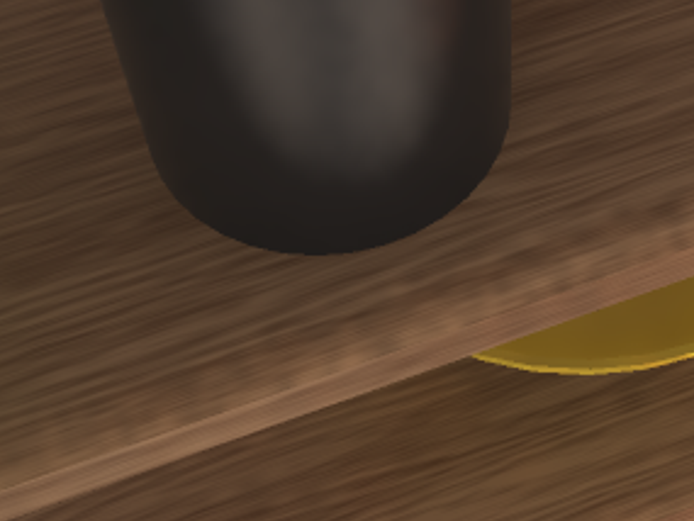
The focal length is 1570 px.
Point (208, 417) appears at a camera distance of 31.7 centimetres.
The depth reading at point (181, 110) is 30.8 centimetres.
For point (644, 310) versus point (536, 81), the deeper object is point (644, 310).
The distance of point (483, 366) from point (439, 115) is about 18.4 centimetres.
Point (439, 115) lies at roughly 31.0 centimetres from the camera.
